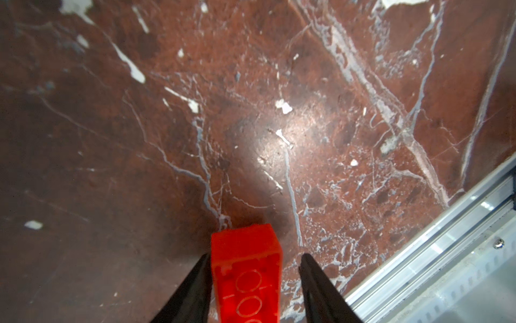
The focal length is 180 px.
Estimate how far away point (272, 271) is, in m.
0.08
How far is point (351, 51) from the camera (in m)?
0.09
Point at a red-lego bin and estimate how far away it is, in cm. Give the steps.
Location: (246, 249)
Edges: (212, 273), (280, 273)
Size in the image = 280 - 212 = 68 px
True size ~ 3.2 cm
Depth = focal length * true size / size in the image = 180 * 3.2 / 68 = 8.5 cm
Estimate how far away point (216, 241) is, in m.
0.09
